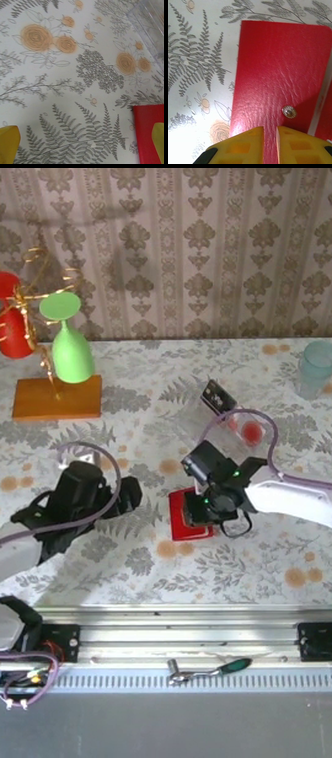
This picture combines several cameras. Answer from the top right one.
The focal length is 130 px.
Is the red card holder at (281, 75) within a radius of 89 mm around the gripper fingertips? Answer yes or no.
yes
